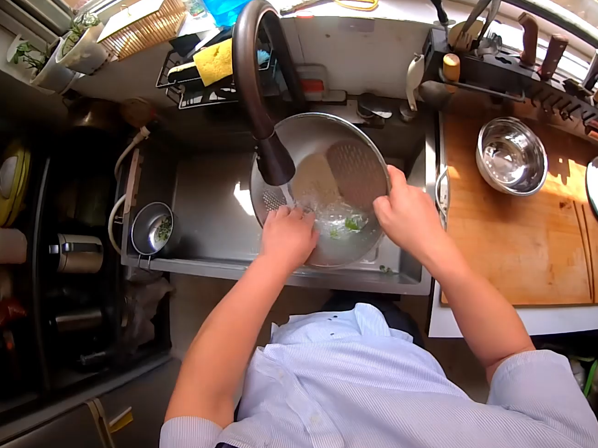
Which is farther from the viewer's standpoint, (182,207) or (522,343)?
(182,207)

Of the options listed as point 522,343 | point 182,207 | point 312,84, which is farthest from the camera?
point 182,207

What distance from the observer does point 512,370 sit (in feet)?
0.733

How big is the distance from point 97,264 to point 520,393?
1353 millimetres

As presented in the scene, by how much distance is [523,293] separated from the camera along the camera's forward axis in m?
0.476

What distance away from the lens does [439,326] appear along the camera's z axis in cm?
51.1

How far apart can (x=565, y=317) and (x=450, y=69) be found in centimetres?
66.0

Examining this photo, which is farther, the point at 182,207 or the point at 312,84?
the point at 182,207

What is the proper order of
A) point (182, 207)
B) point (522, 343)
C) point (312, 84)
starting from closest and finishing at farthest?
point (522, 343) → point (312, 84) → point (182, 207)

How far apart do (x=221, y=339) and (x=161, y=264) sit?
0.448 metres

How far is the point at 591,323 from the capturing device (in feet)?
1.362

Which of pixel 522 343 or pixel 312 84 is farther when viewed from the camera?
pixel 312 84

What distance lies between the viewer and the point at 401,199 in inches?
13.51

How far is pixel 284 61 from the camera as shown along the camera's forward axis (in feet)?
1.461

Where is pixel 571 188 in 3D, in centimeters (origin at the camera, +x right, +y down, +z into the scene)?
(68.2, -11.6, 46.6)

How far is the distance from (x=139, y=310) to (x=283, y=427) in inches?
50.31

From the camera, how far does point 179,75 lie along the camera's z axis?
0.426m

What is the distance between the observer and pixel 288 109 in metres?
0.598

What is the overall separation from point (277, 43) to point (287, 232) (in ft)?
1.036

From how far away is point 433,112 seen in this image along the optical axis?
0.564 m

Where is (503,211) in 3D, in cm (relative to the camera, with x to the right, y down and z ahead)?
(43.6, -3.8, 49.3)

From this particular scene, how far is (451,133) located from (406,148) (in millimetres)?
147

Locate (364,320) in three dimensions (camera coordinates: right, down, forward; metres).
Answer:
(0.100, 0.149, 0.413)
